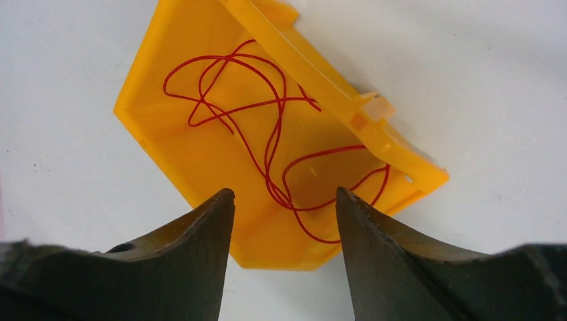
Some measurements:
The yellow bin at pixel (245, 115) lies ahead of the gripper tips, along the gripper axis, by 10.2 cm.
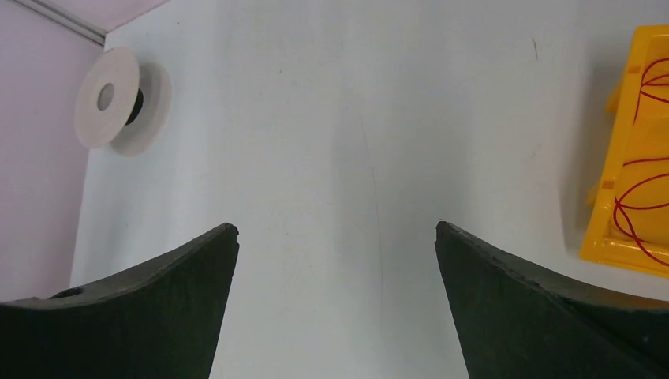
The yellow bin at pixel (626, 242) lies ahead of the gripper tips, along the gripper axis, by 6.4 cm.
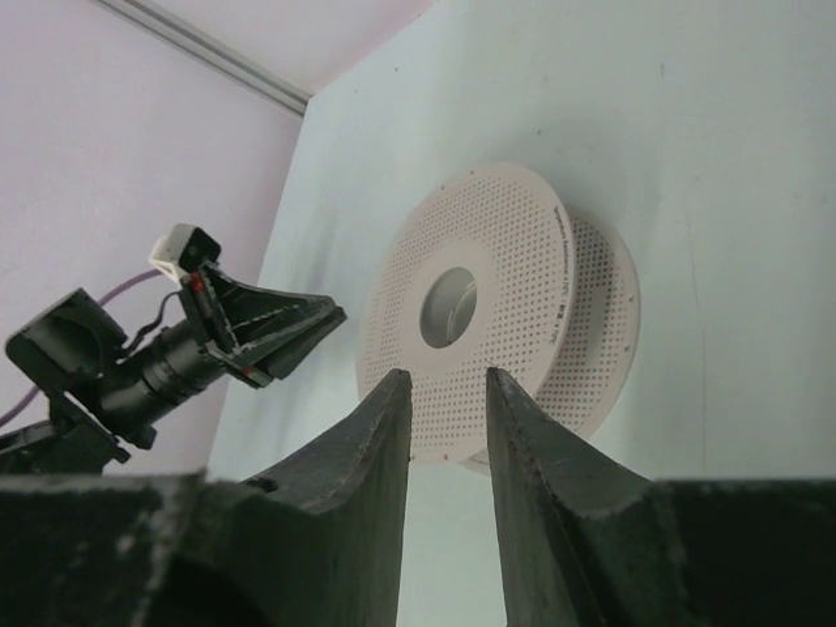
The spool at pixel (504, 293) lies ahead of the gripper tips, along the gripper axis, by 13.6 cm.
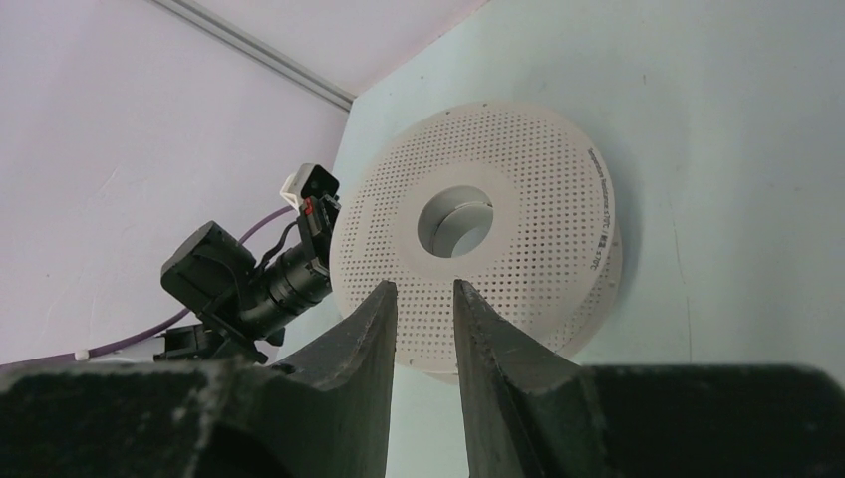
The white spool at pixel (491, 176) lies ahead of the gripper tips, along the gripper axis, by 13.2 cm.
